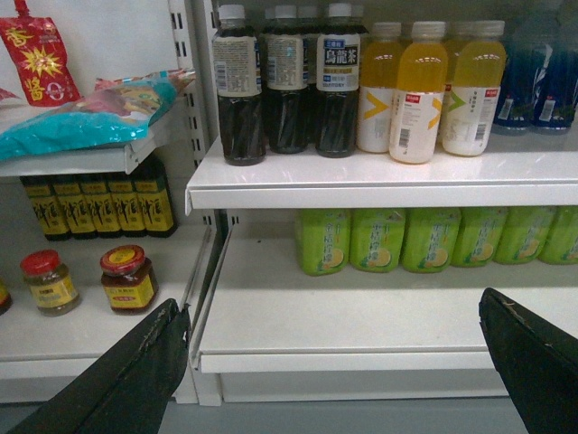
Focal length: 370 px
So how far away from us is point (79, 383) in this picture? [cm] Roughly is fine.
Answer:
approx. 7 cm
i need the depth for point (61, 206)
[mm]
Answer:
approx. 795 mm
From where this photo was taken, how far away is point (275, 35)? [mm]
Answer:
approx. 508 mm
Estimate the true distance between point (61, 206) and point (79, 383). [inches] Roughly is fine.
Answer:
approx. 34 in
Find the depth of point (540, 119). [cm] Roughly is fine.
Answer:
approx. 66 cm
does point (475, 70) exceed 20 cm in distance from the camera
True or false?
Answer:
true
